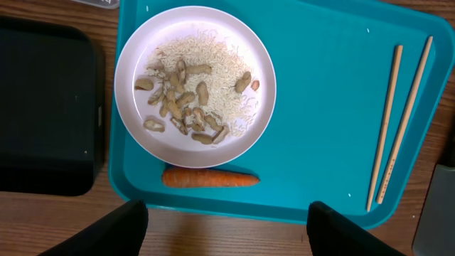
Name the horizontal side of the gripper, as seen in the picture, where the orange carrot located at (179, 178) is. Answer: Left.
Moving the white bowl located at (179, 22) toward the orange carrot located at (179, 178): up or down, as seen in the picture? Answer: Down.
On which side of the white bowl located at (179, 22) do the gripper's jaws appear in the photo, left or right? Answer: Right.
